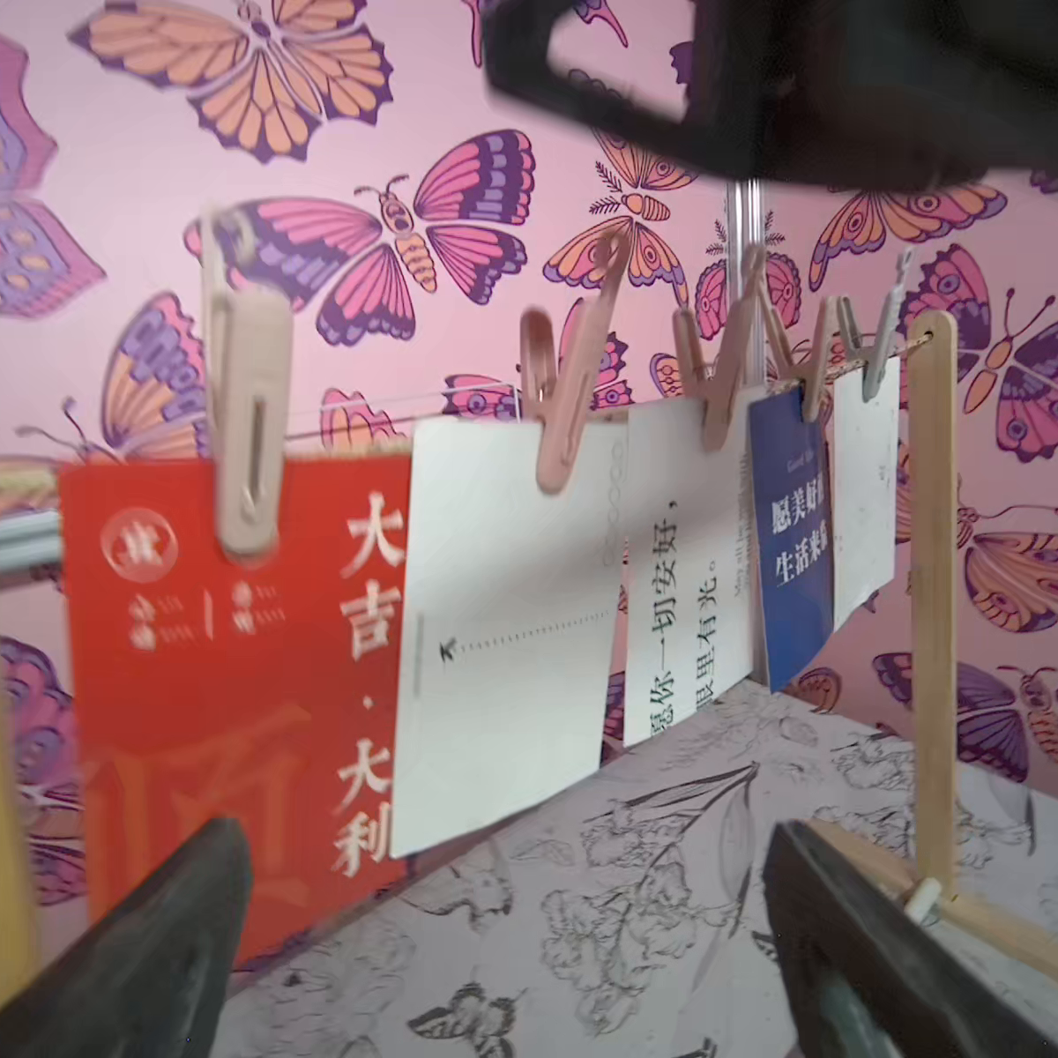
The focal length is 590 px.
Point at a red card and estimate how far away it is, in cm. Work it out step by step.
Location: (234, 663)
Edges: (78, 714), (395, 704)
Span in the image = sqrt((395 - 78)**2 + (714 - 704)**2) = 317 px
Physical span ~ 7.4 cm
Depth = focal length * physical span / span in the image = 590 * 7.4 / 317 = 13.8 cm
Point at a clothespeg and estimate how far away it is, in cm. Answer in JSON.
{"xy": [246, 317], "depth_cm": 12.6}
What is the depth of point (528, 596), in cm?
19.4
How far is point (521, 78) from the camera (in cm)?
11.9
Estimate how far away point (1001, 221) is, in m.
0.603
